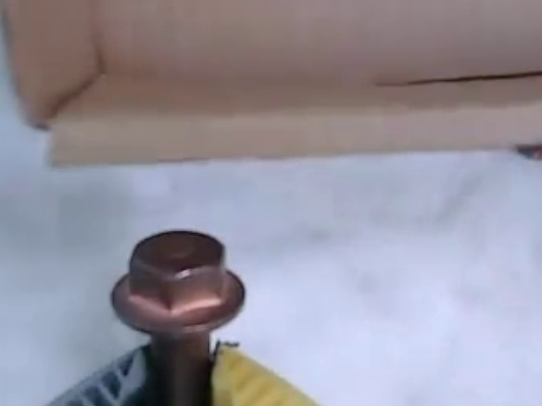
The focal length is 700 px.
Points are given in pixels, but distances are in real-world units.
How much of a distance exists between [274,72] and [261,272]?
1.68 inches

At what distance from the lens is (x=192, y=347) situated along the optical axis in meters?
0.116

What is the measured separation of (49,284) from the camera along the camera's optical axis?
0.506 ft

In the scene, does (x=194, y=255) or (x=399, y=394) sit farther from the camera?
(x=399, y=394)

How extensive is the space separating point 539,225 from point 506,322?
0.022 m

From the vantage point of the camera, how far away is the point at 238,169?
151 millimetres

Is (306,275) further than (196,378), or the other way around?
(306,275)

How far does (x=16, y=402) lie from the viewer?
158mm

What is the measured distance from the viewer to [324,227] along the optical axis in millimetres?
155

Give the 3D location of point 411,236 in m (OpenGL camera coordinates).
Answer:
(0.030, -0.007, -0.157)

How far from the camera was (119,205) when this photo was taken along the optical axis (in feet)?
0.496

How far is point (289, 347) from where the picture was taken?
0.158m

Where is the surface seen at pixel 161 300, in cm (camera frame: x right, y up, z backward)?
(-1.7, -1.6, -11.1)

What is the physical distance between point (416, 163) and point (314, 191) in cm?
2.2

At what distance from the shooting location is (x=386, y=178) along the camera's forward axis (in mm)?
154

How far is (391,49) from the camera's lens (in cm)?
14.7

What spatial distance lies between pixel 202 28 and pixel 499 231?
0.251 feet

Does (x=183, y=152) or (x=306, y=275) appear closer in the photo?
(x=183, y=152)

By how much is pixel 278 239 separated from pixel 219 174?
1.9cm

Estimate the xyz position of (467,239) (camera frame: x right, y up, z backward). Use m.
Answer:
(0.042, -0.008, -0.158)

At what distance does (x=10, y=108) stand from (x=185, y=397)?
74 millimetres
